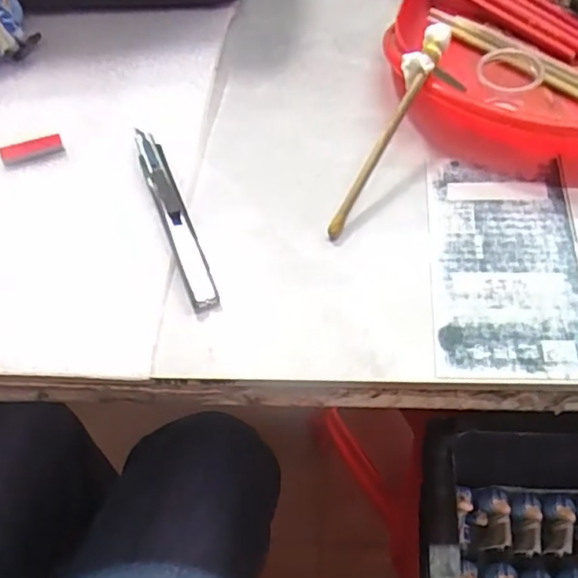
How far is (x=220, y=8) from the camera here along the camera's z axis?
48.9cm

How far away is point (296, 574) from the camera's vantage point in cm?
92.3

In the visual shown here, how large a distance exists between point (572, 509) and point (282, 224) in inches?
13.49

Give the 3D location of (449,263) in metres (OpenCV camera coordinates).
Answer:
(0.088, -0.013, 0.321)

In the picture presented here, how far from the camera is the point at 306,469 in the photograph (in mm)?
954

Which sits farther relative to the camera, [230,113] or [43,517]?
[43,517]

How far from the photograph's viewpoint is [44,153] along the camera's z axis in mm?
402

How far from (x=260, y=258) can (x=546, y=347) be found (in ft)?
0.528

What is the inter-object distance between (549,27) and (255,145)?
0.218 meters

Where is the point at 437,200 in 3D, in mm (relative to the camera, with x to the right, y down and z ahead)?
(88, -49, 350)

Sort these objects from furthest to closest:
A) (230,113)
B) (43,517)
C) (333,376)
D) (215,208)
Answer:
(43,517), (230,113), (215,208), (333,376)

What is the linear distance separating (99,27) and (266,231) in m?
0.245

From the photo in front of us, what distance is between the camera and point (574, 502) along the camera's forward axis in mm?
457

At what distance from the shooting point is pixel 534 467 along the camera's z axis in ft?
1.483

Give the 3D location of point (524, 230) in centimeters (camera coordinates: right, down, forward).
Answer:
(13.3, -3.1, 33.0)

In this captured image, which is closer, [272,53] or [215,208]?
[215,208]

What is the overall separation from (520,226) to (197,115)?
0.711ft

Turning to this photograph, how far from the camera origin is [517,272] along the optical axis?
0.312 m

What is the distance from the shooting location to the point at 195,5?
1.619ft

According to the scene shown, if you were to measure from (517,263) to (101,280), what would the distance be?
0.741ft

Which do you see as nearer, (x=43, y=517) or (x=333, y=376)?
(x=333, y=376)

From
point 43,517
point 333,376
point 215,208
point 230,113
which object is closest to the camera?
point 333,376

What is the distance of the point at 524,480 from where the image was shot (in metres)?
0.470
